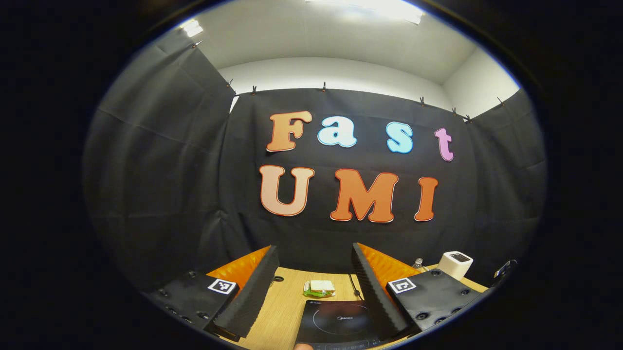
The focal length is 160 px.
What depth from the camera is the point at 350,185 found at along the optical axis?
804 millimetres

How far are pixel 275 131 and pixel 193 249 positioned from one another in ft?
2.931

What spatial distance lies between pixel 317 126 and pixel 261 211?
2.157 ft

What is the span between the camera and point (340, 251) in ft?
2.557

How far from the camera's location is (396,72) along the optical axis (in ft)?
3.377

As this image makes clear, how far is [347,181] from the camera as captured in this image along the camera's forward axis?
80.6 cm

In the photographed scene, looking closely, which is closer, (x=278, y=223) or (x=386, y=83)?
(x=278, y=223)

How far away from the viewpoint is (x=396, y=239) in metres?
0.734

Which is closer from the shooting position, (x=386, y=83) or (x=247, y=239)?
(x=247, y=239)

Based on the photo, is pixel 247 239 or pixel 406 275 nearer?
pixel 406 275

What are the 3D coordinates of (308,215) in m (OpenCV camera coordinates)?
(-0.011, 0.243, 0.825)

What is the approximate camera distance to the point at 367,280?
0.081m

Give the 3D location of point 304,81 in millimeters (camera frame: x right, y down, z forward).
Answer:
(-54, -987, 1176)

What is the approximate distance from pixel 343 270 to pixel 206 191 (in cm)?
92.1

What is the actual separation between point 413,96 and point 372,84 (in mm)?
428

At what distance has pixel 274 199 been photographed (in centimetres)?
85.1

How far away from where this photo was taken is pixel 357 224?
0.792 metres

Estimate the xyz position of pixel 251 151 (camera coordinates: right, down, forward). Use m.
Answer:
(-0.368, -0.173, 0.912)

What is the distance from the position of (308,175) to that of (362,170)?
0.294 metres

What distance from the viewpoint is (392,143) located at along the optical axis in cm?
79.3

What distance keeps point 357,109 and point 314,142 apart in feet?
1.211

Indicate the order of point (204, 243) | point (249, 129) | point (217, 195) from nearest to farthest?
point (204, 243) → point (217, 195) → point (249, 129)

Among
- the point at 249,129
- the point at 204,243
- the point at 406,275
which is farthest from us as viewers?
the point at 249,129
